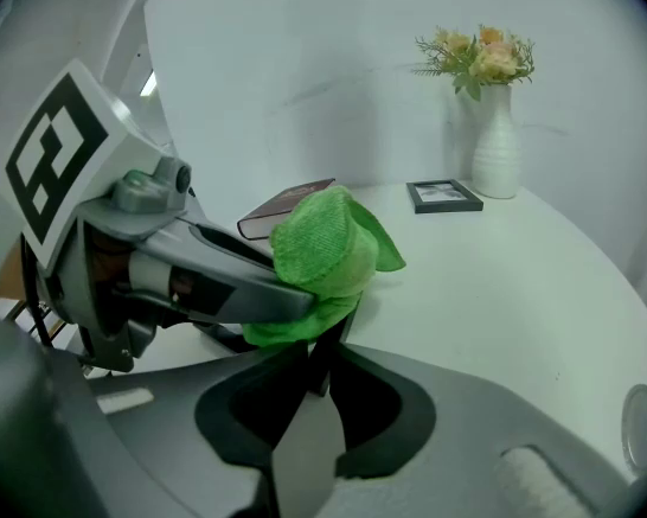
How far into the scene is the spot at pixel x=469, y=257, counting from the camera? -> Around 16 centimetres.
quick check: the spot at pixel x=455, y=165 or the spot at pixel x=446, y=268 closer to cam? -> The spot at pixel x=446, y=268, by the look of it.
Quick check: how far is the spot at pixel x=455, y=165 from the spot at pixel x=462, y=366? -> Straight line: 46 centimetres.
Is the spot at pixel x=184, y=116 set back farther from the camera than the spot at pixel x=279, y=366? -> yes
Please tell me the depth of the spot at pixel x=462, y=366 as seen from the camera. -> Its depth is about 9 centimetres.
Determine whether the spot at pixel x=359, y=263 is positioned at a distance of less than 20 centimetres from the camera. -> yes
